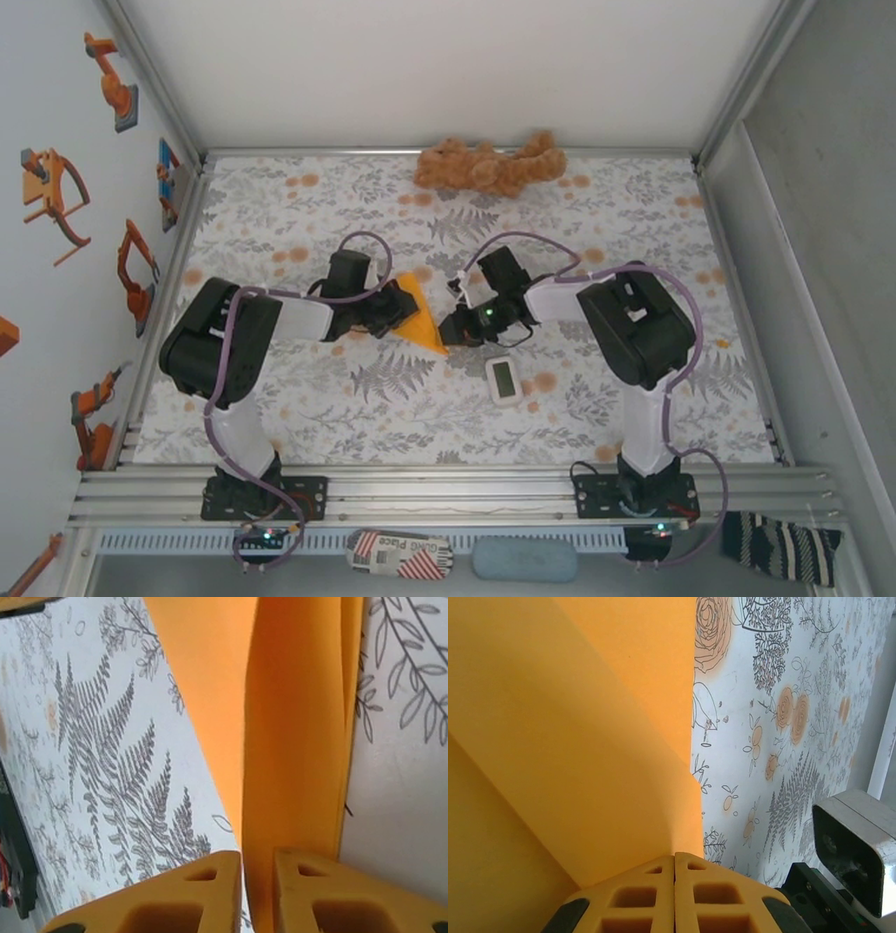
The gripper needs to line up with the folded paper at (295,714); what side-to-side move does that take? [inches] Just the number. Positive means right. -> 0.3
Project the fingertip-to-folded paper at (295,714) vector onto the approach axis: how long is it? [inches] Just the number. -> 0.4
